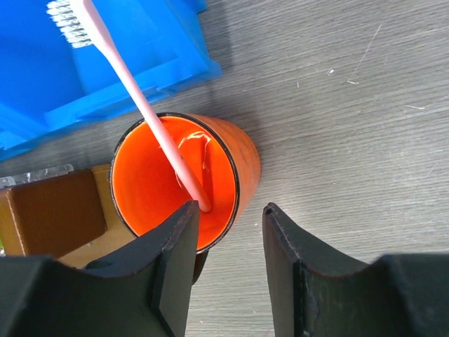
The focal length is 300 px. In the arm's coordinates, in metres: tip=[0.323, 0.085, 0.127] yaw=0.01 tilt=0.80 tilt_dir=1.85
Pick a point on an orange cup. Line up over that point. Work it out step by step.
Orange cup: pixel (142, 207)
Spot straight below the gripper: (244, 196)
Offset right in the picture ≈ -0.075 m
Offset up in the picture ≈ -0.013 m
Picture right, in the arm's axes = (cos(yaw), sin(yaw)) = (cos(0.01), sin(0.01)) = (1.000, 0.010)
Picture up, in the arm's axes = (-sin(yaw), cos(yaw)) = (-0.010, 1.000)
Move = offset right * picture right + offset up * picture up = -0.075 * (1.000, 0.010) + (-0.013) * (-0.010, 1.000) = (-0.075, -0.014) m
Target = tip + move = (0.323, 0.085) + (-0.075, -0.014) = (0.248, 0.071) m
Length of the move = sqrt((-0.075)^2 + (-0.014)^2) = 0.076 m
Lined up before the move (within 0.02 m)? 0.076 >= 0.02, so no
